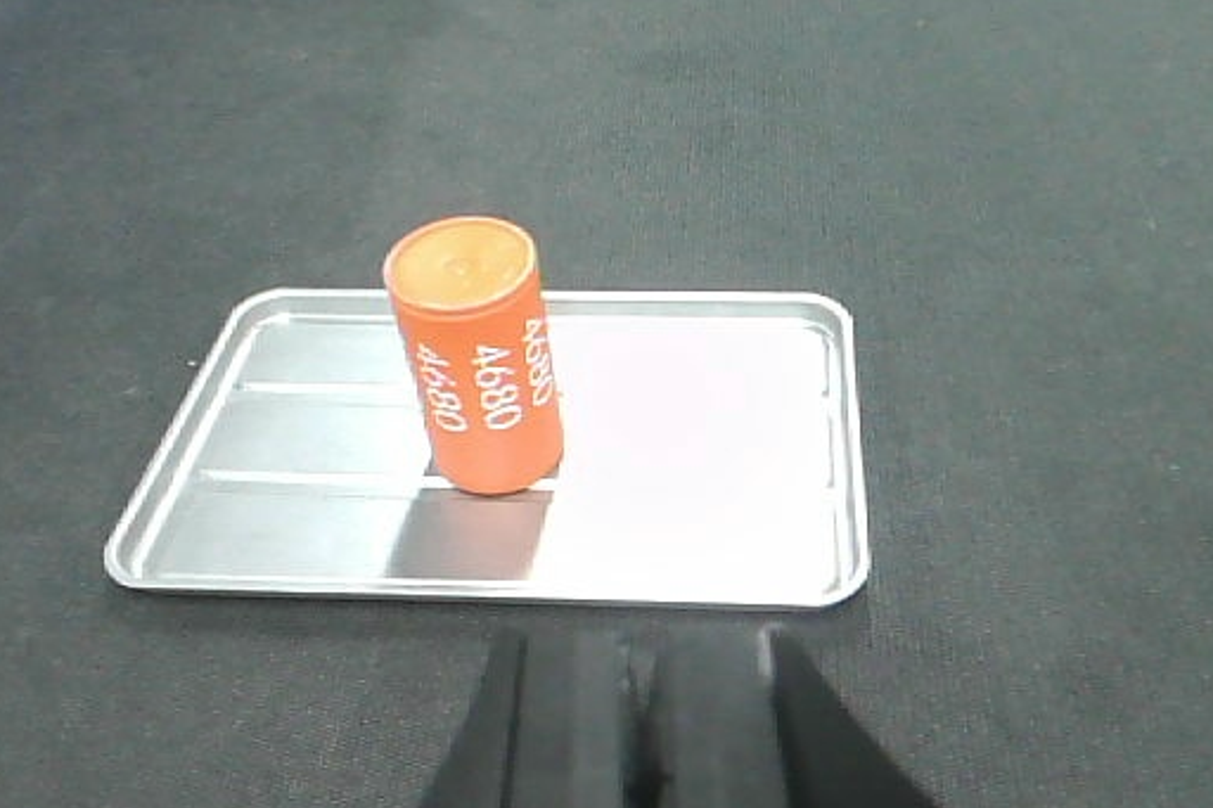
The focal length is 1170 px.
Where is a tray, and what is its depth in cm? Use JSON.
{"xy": [707, 486], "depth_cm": 38.7}
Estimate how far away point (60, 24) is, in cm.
64.8
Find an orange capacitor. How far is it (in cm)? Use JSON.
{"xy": [465, 273], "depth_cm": 34.6}
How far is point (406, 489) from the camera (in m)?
0.393
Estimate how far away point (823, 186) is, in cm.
50.9
